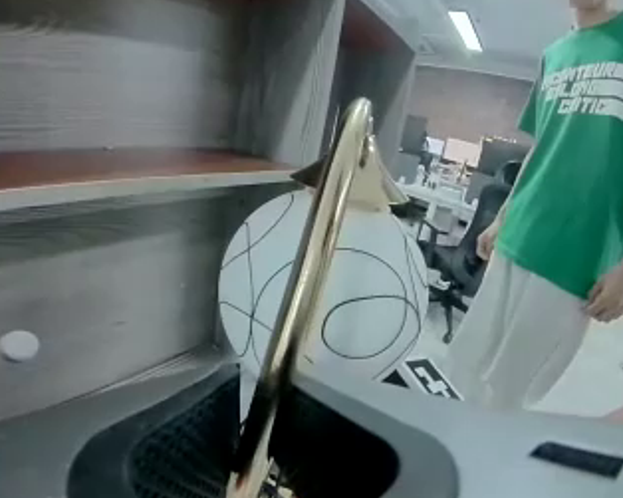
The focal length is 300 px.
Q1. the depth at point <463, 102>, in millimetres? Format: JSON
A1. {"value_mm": 4267}

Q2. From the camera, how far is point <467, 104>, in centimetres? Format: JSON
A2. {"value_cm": 424.8}

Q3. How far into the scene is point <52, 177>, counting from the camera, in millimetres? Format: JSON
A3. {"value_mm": 134}

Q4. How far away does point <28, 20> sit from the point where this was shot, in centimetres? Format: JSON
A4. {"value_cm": 13.7}

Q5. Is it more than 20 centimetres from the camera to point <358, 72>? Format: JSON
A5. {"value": true}

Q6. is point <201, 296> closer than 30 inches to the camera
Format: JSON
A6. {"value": true}

